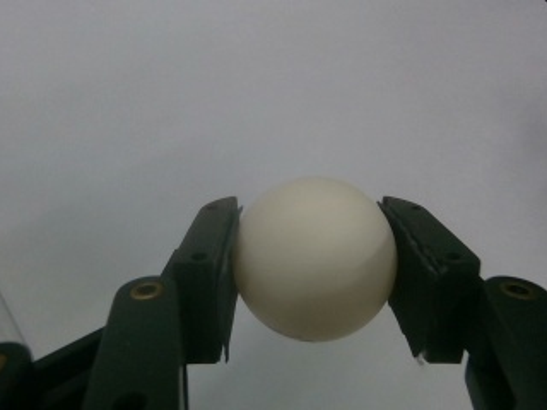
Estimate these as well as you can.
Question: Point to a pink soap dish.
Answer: I don't see the pink soap dish anywhere in the frame.

Question: Depth to the white ball, please. Report lengths in cm.
Answer: 7.0 centimeters

Question: What's the distance from my viewpoint to point 7,45 (cm)?
Answer: 21.7 centimeters

